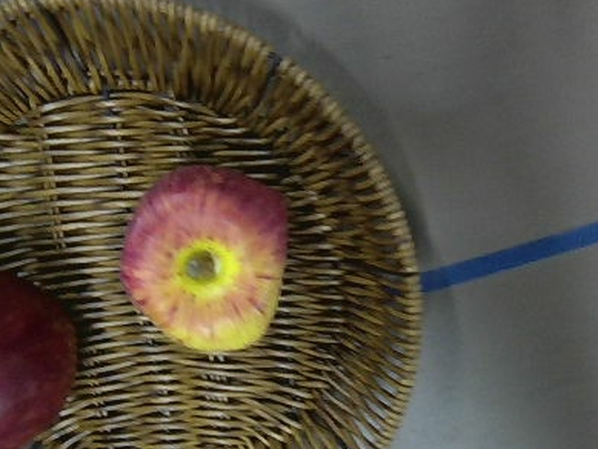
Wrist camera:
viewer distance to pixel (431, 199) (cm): 31.6
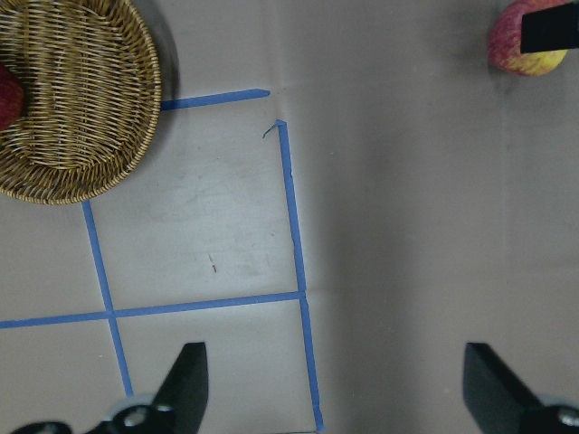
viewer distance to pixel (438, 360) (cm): 51.9
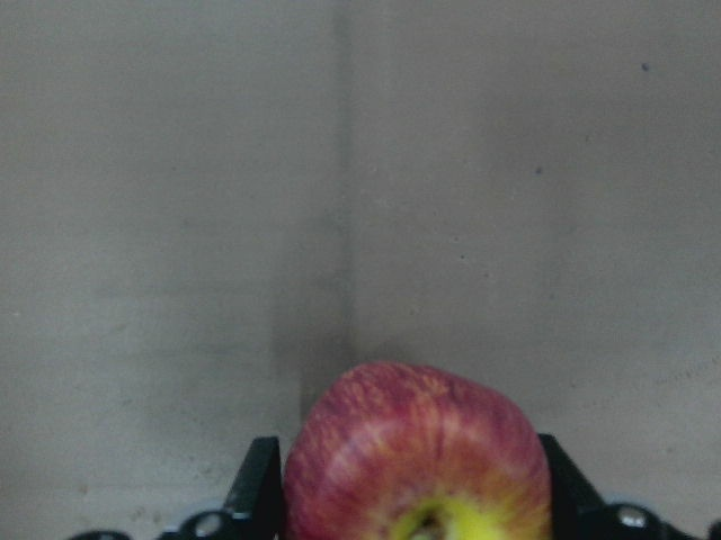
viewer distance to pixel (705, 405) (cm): 16.8
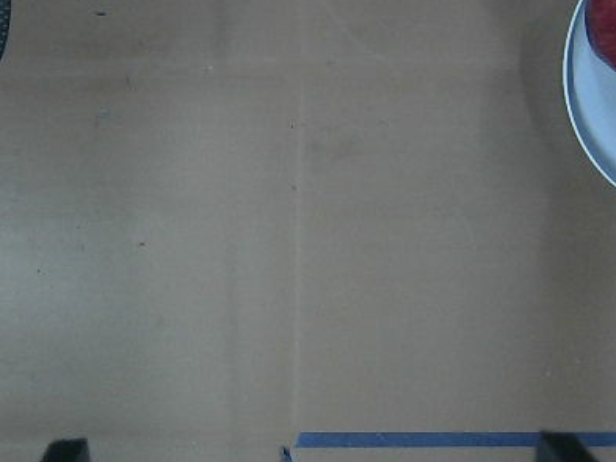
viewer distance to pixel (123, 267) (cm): 45.1
